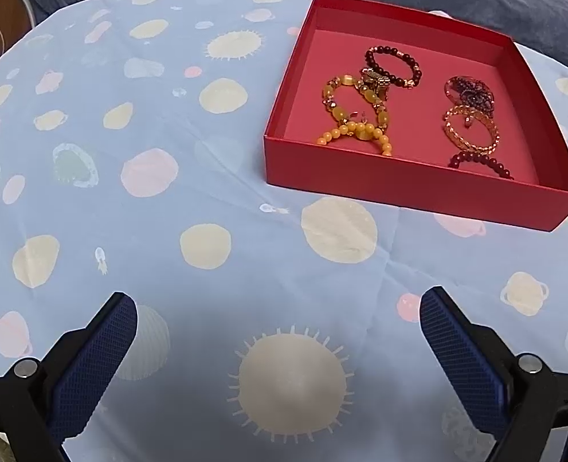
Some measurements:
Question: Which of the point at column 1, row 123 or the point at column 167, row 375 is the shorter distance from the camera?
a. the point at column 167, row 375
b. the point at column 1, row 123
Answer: a

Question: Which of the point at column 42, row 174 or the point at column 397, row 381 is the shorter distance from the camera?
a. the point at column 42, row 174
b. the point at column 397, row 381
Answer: b

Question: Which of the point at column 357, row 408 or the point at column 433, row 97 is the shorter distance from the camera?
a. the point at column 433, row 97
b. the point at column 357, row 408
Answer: b

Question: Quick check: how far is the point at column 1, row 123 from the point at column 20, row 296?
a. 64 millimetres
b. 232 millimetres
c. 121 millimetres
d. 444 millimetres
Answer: b

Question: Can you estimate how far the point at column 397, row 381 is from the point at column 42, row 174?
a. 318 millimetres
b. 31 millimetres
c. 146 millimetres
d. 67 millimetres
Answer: a

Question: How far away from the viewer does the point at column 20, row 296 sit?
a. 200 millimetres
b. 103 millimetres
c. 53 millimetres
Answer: a

